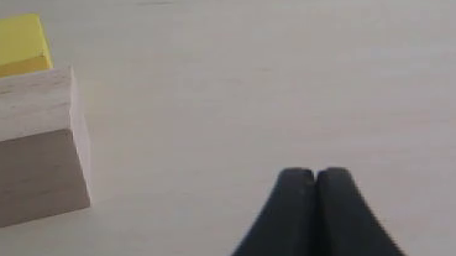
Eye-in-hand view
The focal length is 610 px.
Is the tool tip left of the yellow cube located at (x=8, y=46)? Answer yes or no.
No.
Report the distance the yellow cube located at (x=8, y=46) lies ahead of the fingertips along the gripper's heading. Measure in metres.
0.265 metres.
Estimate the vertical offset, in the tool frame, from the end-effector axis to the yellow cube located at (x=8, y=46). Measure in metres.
0.064 metres down.
